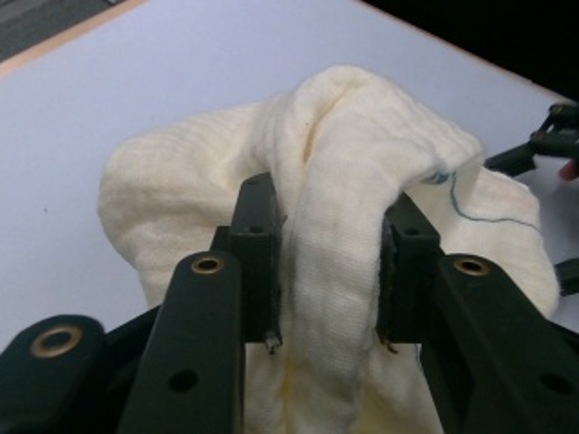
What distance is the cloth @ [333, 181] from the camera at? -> 9.3 cm
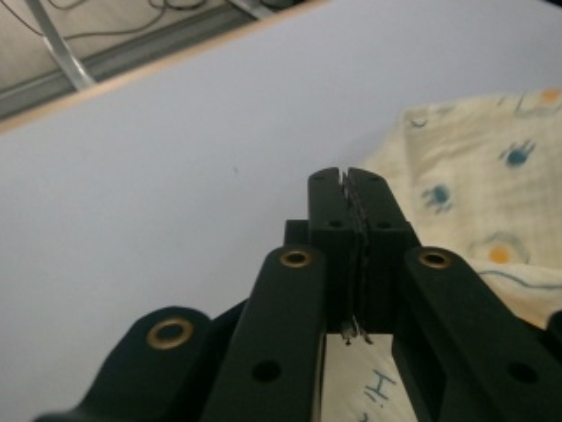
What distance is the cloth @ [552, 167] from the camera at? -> 17.7 cm
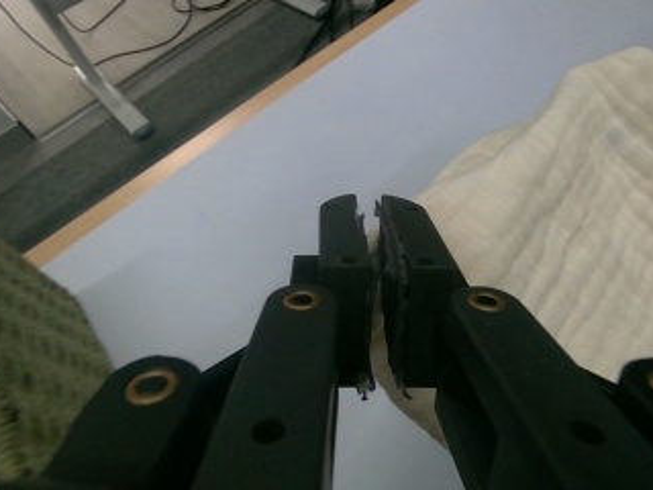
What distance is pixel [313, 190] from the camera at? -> 32.8 cm
